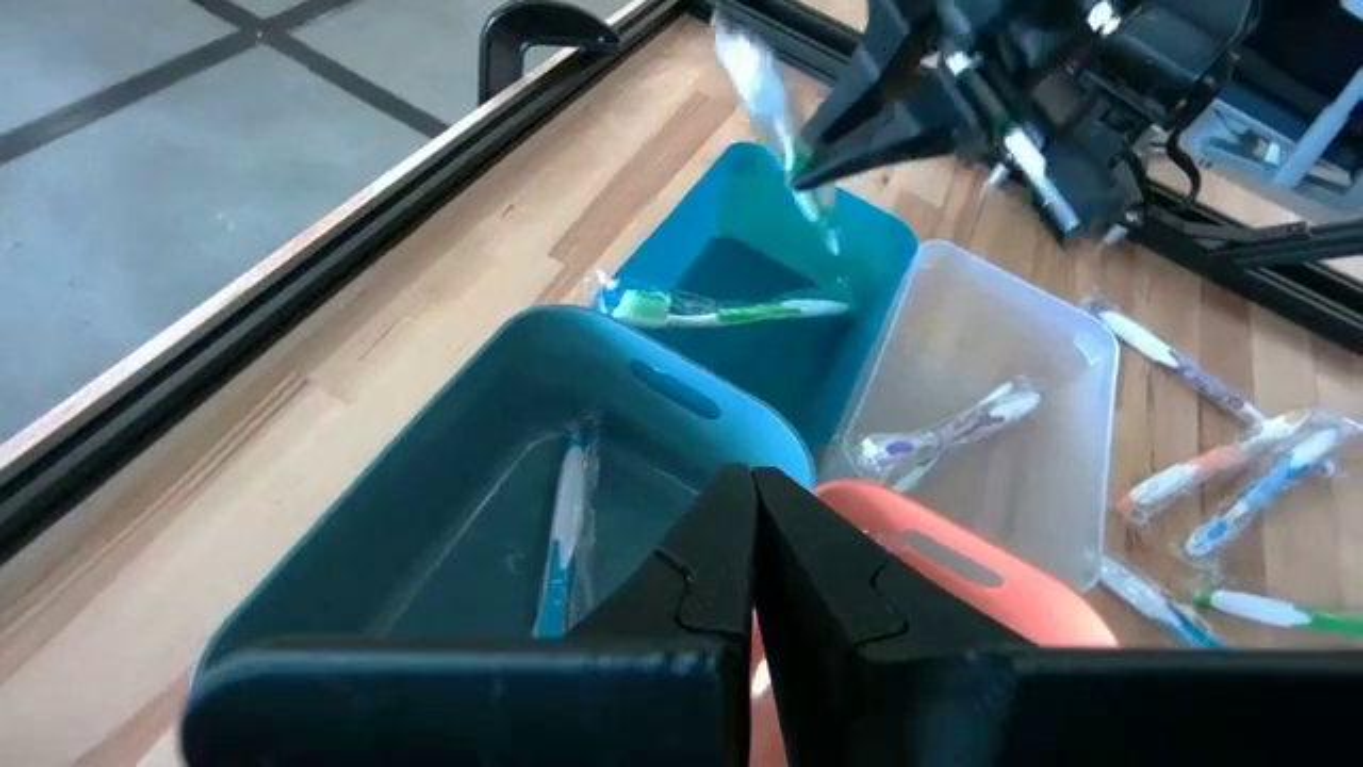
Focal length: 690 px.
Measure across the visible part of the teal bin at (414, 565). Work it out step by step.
Real span: about 19.6 cm
Edges: (212, 641), (712, 375)
Span in the image = sqrt((712 - 212)^2 + (641 - 375)^2) = 566 px
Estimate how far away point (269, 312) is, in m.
0.335
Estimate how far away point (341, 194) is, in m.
1.505
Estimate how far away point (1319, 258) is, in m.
0.531
